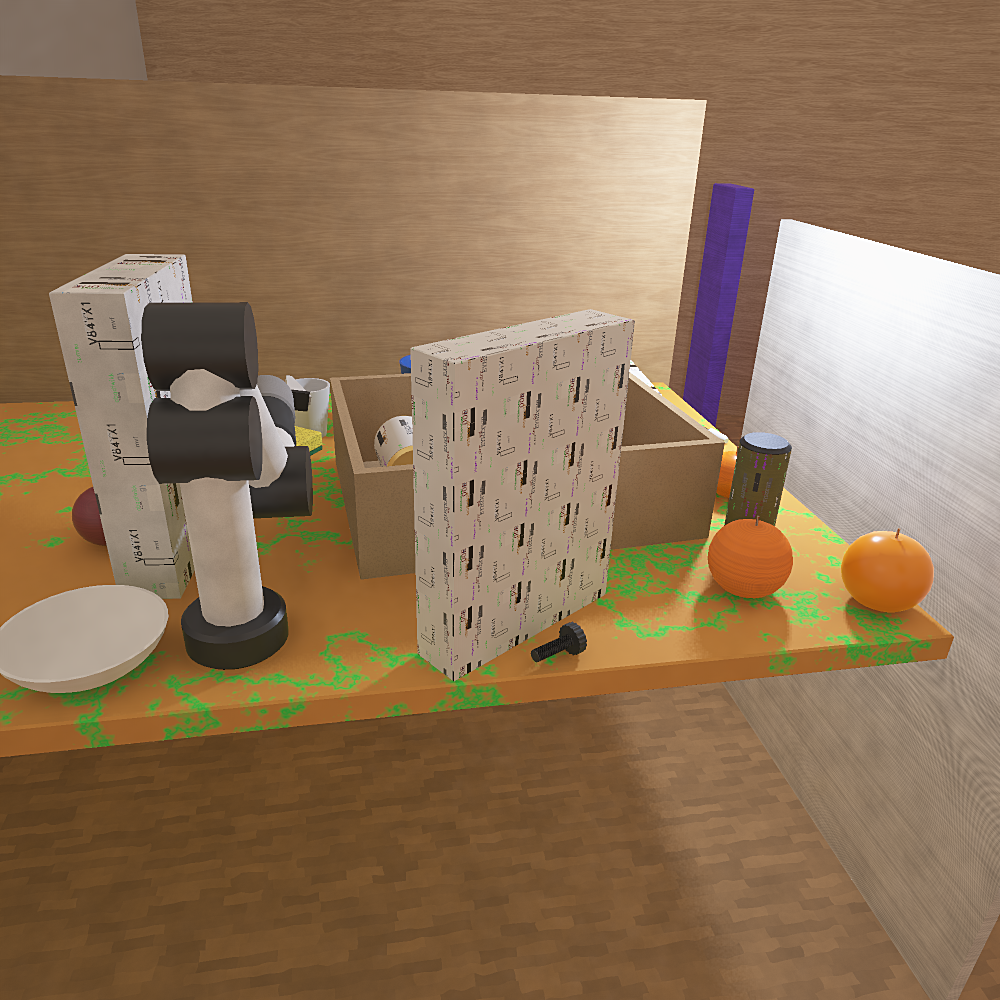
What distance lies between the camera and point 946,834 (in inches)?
40.58

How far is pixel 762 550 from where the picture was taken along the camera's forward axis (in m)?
0.752

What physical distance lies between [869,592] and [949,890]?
0.563 meters

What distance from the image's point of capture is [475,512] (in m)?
0.609

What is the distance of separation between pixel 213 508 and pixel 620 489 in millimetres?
421

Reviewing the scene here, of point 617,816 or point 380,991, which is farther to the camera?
point 617,816

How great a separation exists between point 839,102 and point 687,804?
235.8 cm

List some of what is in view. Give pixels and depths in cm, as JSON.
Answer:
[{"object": "bolt", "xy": [566, 642], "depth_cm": 69.2}, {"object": "bowl", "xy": [81, 638], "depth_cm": 69.8}]

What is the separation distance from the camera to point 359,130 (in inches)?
44.99

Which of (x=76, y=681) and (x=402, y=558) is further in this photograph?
(x=402, y=558)

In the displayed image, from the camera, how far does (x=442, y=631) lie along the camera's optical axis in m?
0.655

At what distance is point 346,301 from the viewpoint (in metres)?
1.249

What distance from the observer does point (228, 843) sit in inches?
50.07

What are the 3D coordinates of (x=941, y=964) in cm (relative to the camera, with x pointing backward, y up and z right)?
(-105.4, -62.8, 59.7)

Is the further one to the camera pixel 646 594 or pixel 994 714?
pixel 994 714

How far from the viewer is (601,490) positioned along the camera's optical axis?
720mm

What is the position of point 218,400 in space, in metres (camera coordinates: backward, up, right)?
(-0.598, 0.076, -0.216)

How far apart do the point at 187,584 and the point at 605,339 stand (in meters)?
0.478
